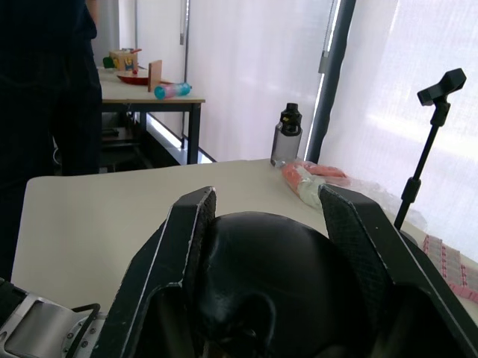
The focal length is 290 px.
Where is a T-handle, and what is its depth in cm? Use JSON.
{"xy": [276, 291], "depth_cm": 6.1}
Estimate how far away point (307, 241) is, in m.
0.076
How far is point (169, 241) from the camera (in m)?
0.065
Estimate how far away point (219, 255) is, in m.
0.068
